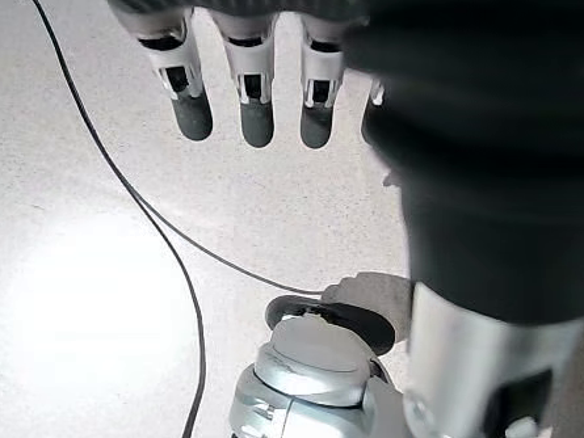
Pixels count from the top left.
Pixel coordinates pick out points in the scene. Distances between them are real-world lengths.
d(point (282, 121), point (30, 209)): 41.9 centimetres
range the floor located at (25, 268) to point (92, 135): 23.0 centimetres
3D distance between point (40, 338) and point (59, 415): 11.8 centimetres
